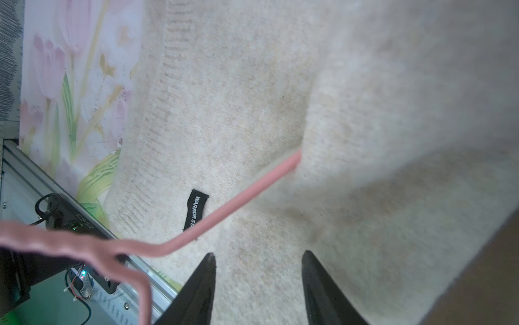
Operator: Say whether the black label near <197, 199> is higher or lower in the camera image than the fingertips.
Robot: In the camera image, the black label near <197, 199> appears higher than the fingertips.
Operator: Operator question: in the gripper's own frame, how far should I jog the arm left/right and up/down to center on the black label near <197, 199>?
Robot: Shift 0.060m to the left and 0.025m down.
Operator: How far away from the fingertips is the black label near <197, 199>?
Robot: Close to 0.104m.
